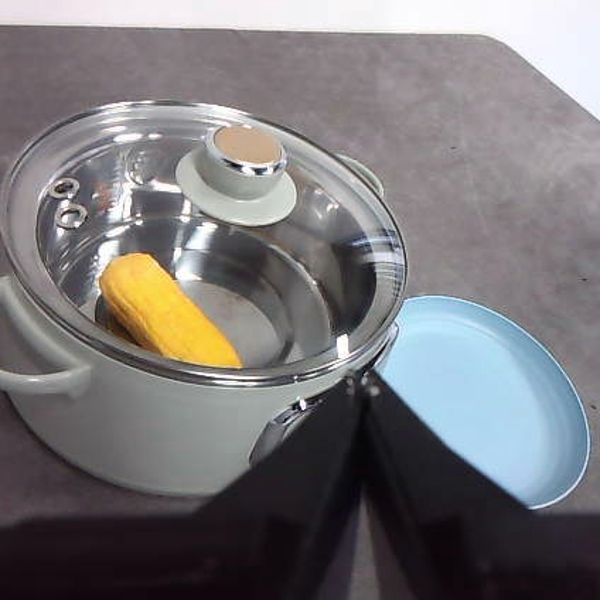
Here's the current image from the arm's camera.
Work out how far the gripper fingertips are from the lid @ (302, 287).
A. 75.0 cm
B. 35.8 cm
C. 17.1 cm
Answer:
B
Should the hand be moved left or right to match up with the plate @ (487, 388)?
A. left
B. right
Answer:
B
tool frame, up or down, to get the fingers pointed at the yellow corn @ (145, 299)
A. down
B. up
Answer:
A
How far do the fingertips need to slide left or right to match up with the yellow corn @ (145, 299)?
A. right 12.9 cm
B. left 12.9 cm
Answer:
B
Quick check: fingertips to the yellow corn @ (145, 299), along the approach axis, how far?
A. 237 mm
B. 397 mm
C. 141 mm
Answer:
A
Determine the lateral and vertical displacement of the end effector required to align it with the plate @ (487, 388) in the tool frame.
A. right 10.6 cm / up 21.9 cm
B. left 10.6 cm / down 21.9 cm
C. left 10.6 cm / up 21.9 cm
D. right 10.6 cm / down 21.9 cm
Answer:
D
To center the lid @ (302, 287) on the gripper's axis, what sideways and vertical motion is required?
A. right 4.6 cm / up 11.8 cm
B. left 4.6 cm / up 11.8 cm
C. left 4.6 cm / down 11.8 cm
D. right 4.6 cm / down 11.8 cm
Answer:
C
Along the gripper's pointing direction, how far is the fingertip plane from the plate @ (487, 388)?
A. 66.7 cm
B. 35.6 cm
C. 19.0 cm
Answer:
B
